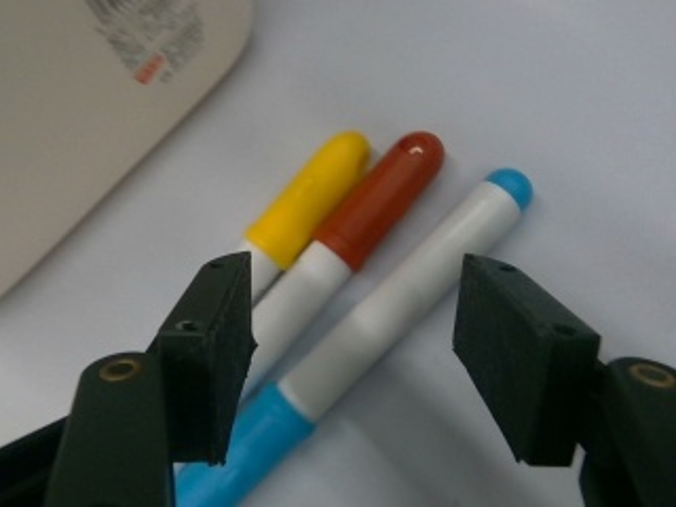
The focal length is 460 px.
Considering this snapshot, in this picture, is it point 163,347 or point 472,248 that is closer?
point 163,347

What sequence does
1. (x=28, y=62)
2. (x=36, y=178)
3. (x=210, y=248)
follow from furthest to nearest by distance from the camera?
(x=210, y=248) > (x=36, y=178) > (x=28, y=62)

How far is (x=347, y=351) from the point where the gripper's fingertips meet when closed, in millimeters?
22

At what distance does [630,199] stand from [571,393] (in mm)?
92

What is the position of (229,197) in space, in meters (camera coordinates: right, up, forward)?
(-0.037, 0.019, 0.153)

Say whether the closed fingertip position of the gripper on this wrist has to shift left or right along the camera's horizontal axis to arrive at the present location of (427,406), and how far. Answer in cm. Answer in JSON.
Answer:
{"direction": "right", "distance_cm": 2.2}

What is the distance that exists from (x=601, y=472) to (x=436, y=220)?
0.087 meters

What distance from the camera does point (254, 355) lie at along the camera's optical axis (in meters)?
0.124

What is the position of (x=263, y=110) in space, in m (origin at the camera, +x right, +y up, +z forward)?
(-0.027, 0.051, 0.162)

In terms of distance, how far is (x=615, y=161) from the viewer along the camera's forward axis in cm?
14.3

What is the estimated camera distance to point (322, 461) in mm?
125

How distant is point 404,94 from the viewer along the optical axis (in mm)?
158

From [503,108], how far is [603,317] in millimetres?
71

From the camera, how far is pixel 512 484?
0.120 meters

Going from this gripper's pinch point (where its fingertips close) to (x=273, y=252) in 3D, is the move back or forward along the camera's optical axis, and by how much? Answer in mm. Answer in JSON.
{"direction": "forward", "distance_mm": 18}

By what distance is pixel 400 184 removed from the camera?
134 mm

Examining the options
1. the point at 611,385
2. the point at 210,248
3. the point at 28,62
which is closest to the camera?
the point at 611,385

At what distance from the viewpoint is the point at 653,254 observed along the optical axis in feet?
0.439

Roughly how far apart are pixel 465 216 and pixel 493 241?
0.037 feet

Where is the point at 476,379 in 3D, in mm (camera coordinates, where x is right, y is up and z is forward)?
(27, -25, 93)

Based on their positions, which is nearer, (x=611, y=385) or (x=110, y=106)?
(x=611, y=385)

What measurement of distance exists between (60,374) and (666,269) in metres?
0.183

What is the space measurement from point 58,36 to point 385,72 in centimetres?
10.2

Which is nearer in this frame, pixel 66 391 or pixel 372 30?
pixel 66 391

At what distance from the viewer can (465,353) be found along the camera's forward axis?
9.8 centimetres

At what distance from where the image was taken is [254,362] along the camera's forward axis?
0.124 meters

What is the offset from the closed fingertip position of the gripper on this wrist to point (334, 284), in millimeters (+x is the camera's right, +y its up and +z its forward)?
(-3, -2, 18)
